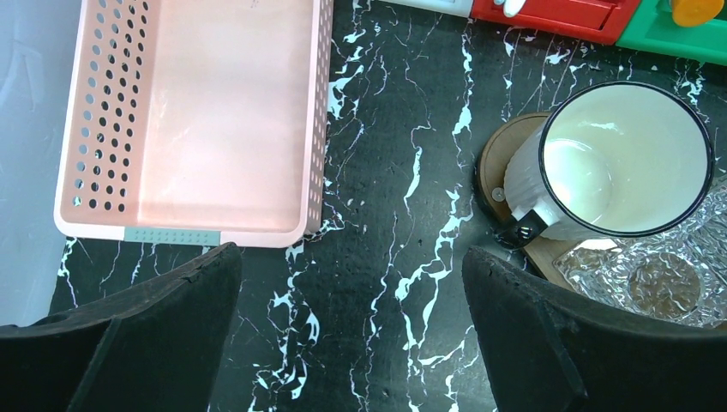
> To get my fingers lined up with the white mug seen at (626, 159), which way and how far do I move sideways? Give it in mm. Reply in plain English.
Best guess: 186 millimetres to the right.
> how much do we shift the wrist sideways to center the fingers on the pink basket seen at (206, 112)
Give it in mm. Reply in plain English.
151 millimetres to the left, approximately.
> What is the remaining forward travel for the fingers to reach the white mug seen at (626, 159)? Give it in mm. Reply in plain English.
105 millimetres forward.
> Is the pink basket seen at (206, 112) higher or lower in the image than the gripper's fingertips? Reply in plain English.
The pink basket seen at (206, 112) is higher in the image.
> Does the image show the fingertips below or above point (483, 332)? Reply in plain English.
In the image, the fingertips are above point (483, 332).
